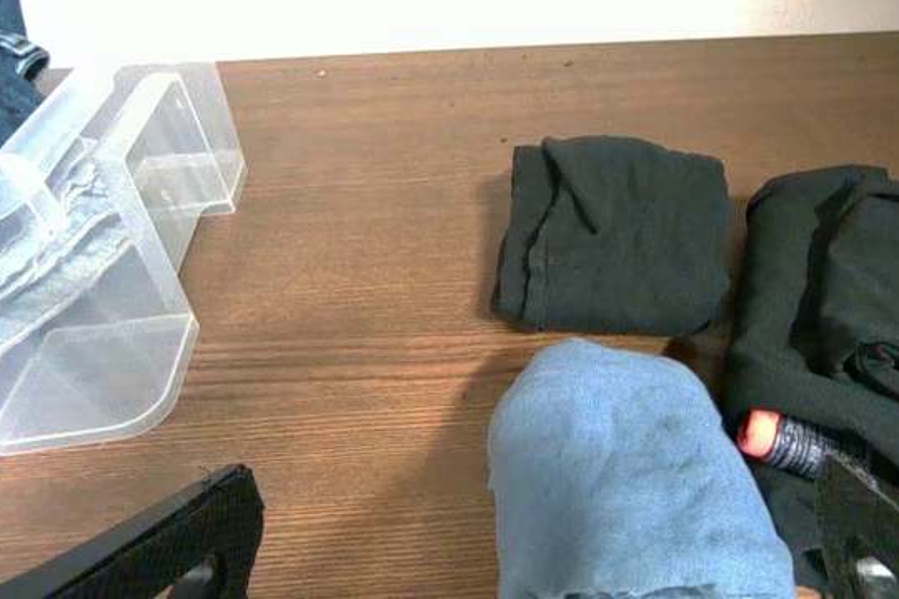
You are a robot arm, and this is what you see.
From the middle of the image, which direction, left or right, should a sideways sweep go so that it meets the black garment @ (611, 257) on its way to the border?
Right

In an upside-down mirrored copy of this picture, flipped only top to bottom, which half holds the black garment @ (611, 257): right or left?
Right

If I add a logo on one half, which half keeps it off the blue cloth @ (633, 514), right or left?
Left

